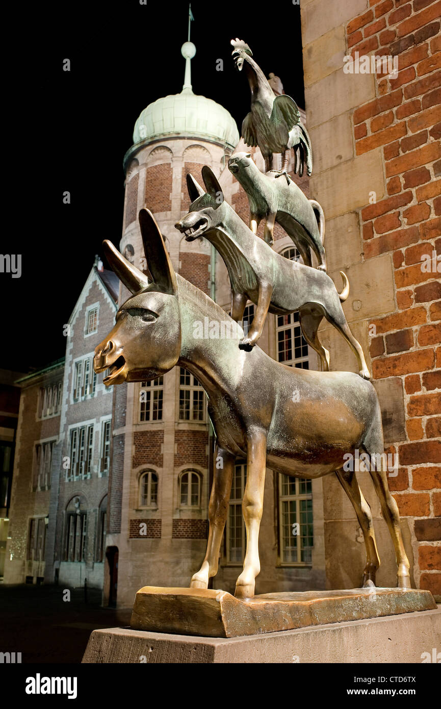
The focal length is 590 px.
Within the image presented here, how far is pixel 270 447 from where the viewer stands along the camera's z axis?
2.61 meters

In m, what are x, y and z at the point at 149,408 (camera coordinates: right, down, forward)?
(-2.35, 1.80, 19.72)

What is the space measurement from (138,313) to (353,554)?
2.60 m

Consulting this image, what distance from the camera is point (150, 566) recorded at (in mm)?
17859

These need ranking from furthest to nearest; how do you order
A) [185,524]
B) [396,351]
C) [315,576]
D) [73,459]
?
[73,459]
[185,524]
[315,576]
[396,351]

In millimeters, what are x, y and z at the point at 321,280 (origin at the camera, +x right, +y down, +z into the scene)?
(541, -393, 3172)

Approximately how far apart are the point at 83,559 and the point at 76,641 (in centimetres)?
1318

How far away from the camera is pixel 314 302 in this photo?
10.2ft

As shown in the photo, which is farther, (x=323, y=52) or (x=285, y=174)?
(x=323, y=52)

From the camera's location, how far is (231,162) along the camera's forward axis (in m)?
2.88

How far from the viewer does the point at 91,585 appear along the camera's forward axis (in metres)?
24.0

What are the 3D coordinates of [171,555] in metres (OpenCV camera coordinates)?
(-1.47, 6.05, 17.89)

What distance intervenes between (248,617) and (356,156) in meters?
3.79

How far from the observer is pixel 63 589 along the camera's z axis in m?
24.9

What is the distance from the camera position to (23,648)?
11.5m

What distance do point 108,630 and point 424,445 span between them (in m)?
2.53

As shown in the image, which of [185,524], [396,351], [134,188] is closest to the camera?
[396,351]

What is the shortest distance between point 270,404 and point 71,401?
26384mm

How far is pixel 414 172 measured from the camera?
4.37m

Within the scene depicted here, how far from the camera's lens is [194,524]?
18.4 meters

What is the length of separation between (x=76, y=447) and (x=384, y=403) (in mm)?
24233

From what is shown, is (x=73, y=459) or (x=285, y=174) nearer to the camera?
(x=285, y=174)

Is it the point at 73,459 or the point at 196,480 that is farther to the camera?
the point at 73,459
